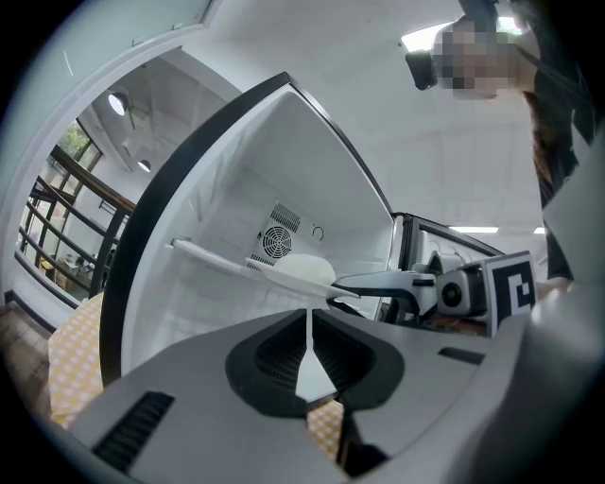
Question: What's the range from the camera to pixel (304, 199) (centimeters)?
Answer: 37.3 cm

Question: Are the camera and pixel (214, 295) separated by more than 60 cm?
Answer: no

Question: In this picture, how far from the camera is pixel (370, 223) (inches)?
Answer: 14.3 in

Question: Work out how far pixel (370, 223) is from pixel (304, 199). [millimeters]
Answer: 187 mm

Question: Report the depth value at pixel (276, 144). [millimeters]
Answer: 226 mm

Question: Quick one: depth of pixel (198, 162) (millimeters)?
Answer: 88 mm

